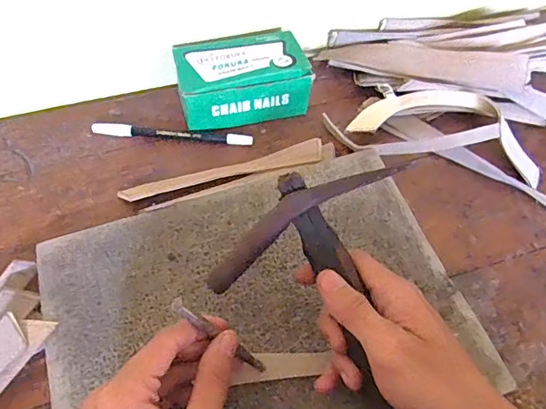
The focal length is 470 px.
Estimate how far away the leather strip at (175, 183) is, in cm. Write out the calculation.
Edges: (119, 198), (321, 148)
True size ≈ 18.4 cm
Apparent size = √((321 − 119)² + (198 − 148)²) = 208 px
Distance = focal length × true size / apparent size = 470 × 18.4 / 208 = 41.6 cm
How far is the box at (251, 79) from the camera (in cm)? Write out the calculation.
Edges: (177, 91), (312, 68)
True size ≈ 13.1 cm
Apparent size = √((312 − 177)² + (91 − 68)²) = 137 px
Distance = focal length × true size / apparent size = 470 × 13.1 / 137 = 44.9 cm
